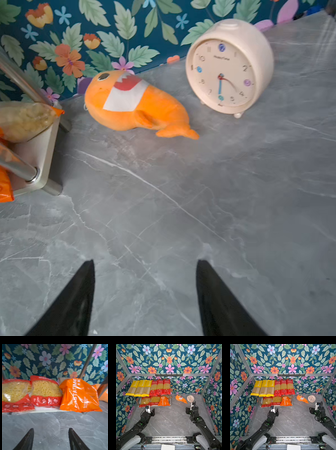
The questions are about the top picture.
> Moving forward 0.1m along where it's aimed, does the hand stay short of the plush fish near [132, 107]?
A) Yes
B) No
A) Yes
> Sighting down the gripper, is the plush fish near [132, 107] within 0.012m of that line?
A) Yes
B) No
B) No
